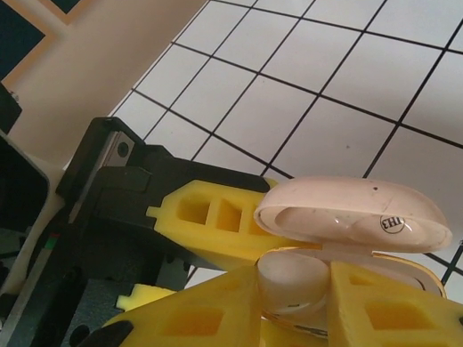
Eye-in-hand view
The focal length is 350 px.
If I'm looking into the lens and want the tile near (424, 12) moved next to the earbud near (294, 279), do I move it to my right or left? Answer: right
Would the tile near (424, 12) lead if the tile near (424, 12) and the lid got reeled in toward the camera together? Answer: no
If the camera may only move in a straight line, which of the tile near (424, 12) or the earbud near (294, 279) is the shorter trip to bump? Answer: the earbud
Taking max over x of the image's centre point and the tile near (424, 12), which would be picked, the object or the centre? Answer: the object
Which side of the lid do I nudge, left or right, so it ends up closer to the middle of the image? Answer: right
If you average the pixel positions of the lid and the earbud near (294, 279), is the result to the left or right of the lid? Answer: left
